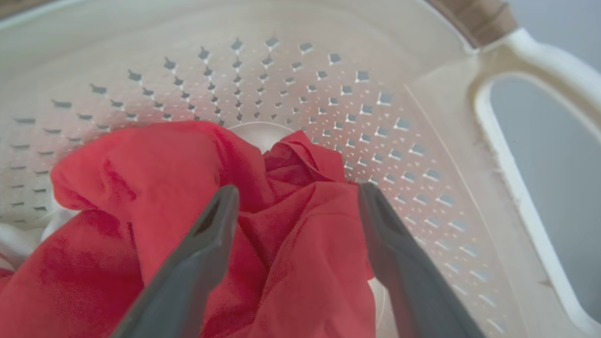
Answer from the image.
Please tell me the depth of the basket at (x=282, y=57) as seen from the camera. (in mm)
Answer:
Roughly 133 mm from the viewpoint.
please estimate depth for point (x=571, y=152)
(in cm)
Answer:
Its depth is about 28.0 cm.
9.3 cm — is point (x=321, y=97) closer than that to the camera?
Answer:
No.
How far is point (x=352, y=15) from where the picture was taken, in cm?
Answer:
10.9 cm, roughly.
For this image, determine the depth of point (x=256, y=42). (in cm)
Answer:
11.7 cm or so.
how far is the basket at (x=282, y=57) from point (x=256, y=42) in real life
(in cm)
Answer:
The distance is about 1.9 cm.
